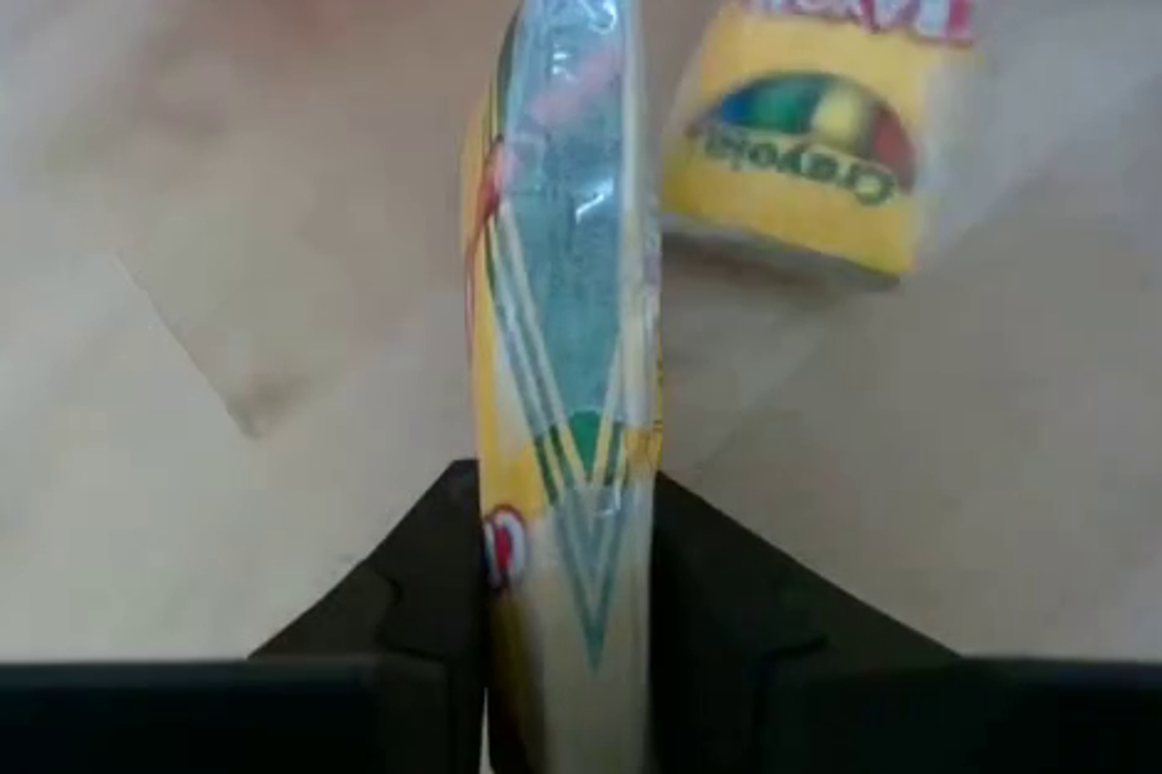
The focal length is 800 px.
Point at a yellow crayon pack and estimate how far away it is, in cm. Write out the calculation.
Pixel: (802, 171)
Edge pixels: (710, 23), (933, 86)
Apparent span = sqrt((933 - 710)^2 + (86 - 23)^2) = 232 px
Physical span ≈ 2.8 cm
Distance = focal length * physical span / apparent span = 800 * 2.8 / 232 = 9.7 cm
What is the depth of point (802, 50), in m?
0.098
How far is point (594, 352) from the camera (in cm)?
7.5
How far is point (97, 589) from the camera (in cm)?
13.2
